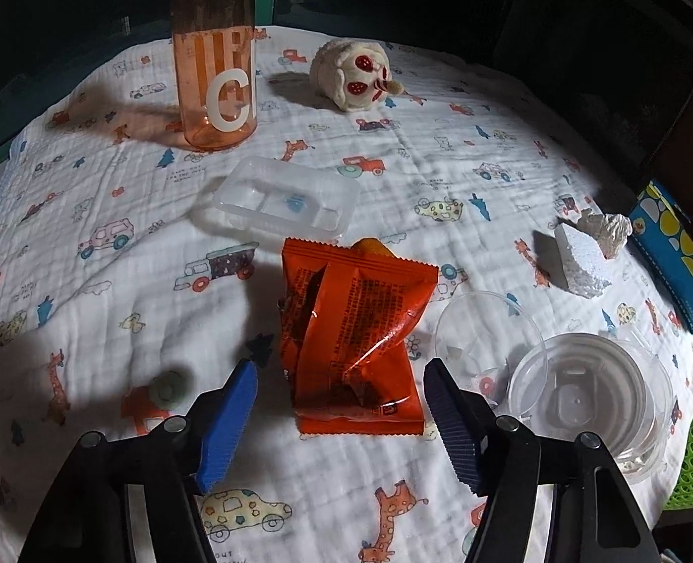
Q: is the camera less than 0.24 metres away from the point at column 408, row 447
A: Yes
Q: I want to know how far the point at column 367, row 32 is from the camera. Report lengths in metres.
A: ~0.437 metres
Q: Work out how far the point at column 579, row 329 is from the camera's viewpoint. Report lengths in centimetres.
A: ~20.5 centimetres
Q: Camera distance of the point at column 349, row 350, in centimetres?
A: ~13.5 centimetres
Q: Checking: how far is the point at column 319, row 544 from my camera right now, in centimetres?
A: ~11.1 centimetres
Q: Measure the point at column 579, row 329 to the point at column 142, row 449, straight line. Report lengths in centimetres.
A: ~28.8 centimetres
